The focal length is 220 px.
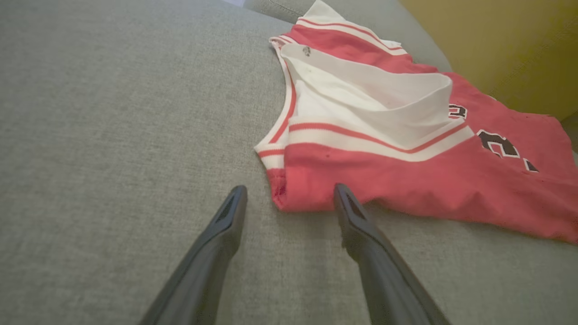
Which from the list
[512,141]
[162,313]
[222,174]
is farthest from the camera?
[512,141]

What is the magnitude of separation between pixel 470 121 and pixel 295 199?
0.789 ft

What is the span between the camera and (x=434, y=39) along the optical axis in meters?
0.697

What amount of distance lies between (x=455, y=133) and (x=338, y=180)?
111 millimetres

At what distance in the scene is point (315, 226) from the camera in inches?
4.43

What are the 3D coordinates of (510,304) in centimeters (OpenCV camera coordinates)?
(13.6, 8.2, 12.7)

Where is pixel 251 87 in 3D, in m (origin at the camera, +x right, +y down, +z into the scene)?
(-0.027, -0.060, 0.157)

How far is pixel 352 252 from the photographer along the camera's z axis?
0.083m

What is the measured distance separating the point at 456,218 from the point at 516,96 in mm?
630

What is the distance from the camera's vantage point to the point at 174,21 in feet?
0.601

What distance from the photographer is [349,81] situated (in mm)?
180

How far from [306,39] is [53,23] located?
8.12 inches

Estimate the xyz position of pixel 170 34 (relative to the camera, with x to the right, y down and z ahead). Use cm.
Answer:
(-9.2, -10.8, 16.8)

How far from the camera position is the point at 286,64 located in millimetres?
175

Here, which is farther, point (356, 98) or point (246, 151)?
point (356, 98)

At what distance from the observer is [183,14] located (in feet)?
0.646

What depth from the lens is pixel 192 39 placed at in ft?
0.567

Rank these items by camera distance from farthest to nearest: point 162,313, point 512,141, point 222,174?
point 512,141 → point 222,174 → point 162,313

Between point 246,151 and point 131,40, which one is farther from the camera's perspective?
point 131,40

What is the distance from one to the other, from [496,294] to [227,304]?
0.158 meters

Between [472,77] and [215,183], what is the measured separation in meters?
0.732

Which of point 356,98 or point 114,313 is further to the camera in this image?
point 356,98

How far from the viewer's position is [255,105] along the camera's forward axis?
0.483 feet
